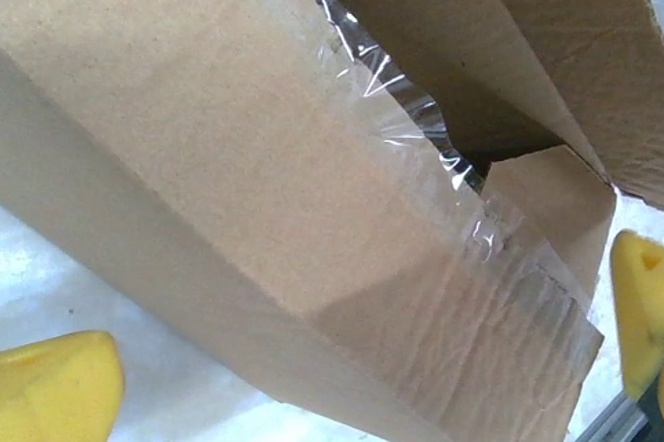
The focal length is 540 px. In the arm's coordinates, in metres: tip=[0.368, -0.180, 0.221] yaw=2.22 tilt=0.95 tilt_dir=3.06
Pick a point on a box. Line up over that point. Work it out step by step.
Box: pixel (164, 105)
Where the gripper would land: (79, 307)
Offset right in the picture: about -0.028 m, ignoring height (the point only appears right of the landing spot because of the viewpoint)
Offset up in the picture: about 0.050 m
Picture right, in the arm's axes = (cos(yaw), sin(yaw)) = (cos(2.22), sin(2.22)) = (-0.605, 0.797)
Picture up, in the arm's axes = (-sin(yaw), cos(yaw)) = (-0.797, -0.605)
Move = offset right * picture right + offset up * picture up = -0.028 * (-0.605, 0.797) + 0.050 * (-0.797, -0.605) = (-0.023, -0.053) m
Target = tip + move = (0.368, -0.180) + (-0.023, -0.053) = (0.345, -0.233) m
Distance to move = sqrt((-0.023)^2 + (-0.053)^2) = 0.058 m
Already lined up (within 0.02 m)? 0.058 >= 0.02, so no
